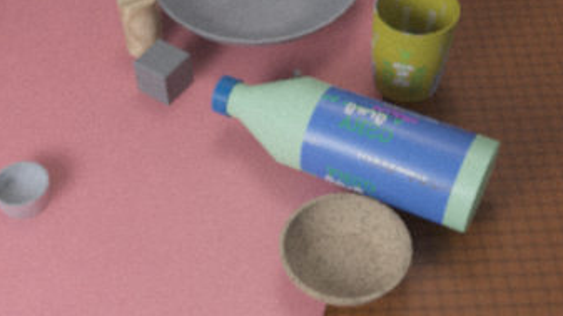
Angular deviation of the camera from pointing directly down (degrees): 40 deg
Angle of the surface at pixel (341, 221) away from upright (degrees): 48 deg
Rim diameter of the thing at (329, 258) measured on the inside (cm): 8.2 cm
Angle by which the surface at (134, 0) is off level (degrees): 2 deg
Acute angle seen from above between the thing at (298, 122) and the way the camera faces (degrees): 63 deg
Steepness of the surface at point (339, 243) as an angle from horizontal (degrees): 0 deg
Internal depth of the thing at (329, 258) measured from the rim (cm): 2.1 cm
